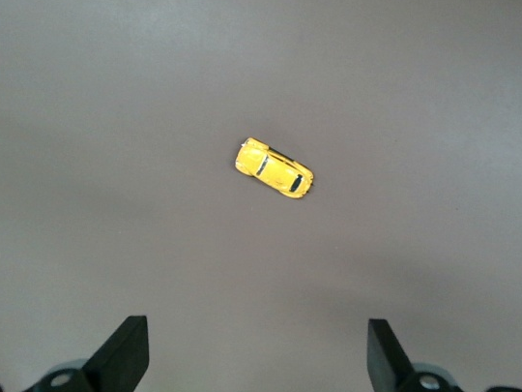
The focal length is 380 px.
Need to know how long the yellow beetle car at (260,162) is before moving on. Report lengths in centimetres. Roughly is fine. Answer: 11 cm
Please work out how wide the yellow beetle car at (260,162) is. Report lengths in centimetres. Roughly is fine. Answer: 4 cm
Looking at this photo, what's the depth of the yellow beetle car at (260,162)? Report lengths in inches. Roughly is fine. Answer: 19 in
